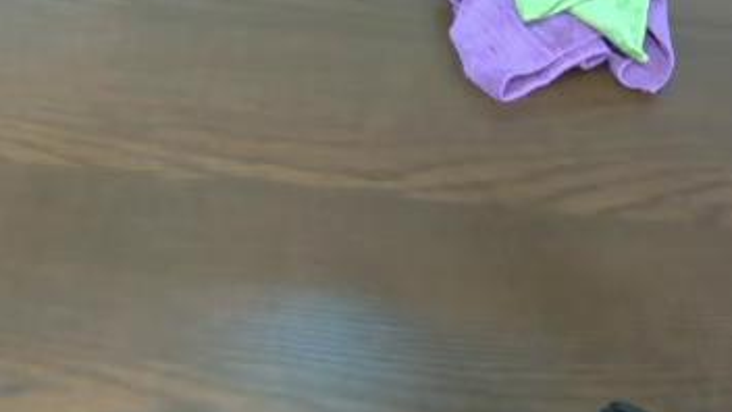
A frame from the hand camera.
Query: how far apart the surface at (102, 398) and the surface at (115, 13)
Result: 0.396 meters.
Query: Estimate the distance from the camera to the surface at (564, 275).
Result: 0.486 meters.
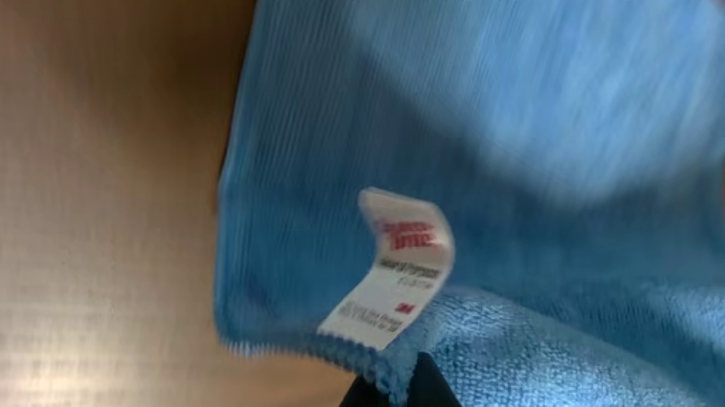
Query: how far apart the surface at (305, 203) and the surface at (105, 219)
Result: 0.065 meters.
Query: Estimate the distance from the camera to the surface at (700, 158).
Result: 0.285 meters.
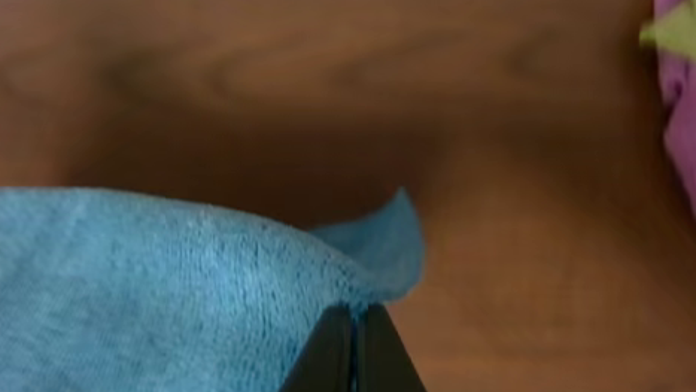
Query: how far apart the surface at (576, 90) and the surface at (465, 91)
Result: 0.081 meters.
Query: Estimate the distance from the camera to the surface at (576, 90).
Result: 0.353 meters.
